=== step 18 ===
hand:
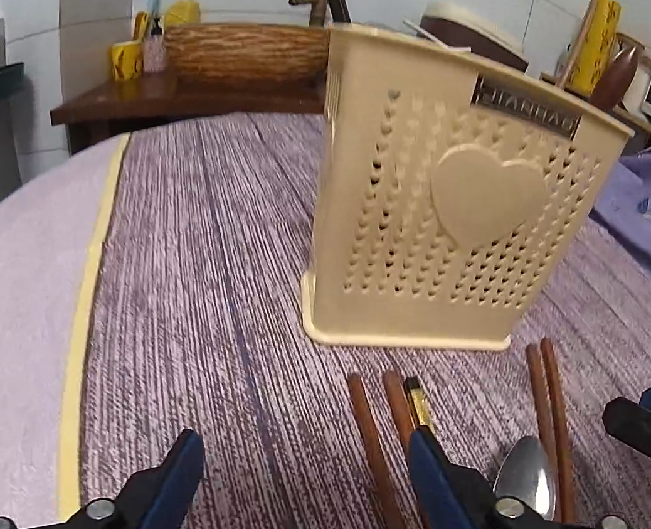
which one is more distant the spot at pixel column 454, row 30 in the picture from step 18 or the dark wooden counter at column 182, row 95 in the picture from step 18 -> the spot at pixel column 454, row 30 in the picture from step 18
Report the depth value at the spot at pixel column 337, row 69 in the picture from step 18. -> 0.135 m
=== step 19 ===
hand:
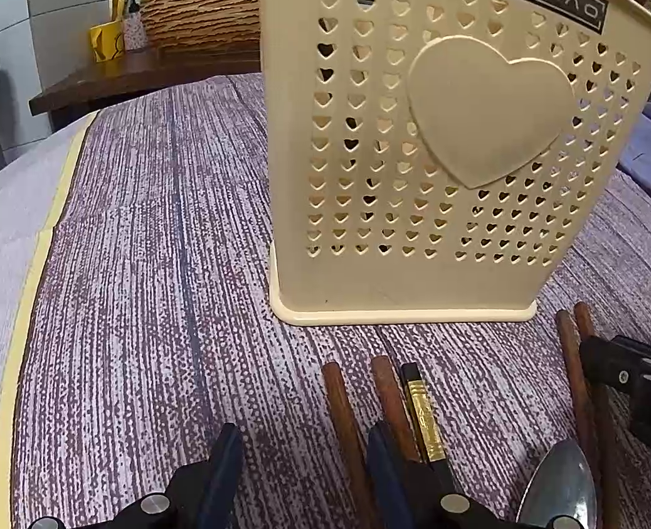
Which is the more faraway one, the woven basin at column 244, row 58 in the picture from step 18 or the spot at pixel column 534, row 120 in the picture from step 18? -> the woven basin at column 244, row 58 in the picture from step 18
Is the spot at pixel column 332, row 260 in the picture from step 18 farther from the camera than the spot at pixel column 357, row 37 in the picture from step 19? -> yep
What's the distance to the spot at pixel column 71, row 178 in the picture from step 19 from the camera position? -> 0.255 m
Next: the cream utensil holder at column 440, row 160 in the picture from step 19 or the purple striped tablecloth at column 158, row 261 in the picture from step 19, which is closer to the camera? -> the cream utensil holder
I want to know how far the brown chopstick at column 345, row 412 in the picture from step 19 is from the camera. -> 0.129 m
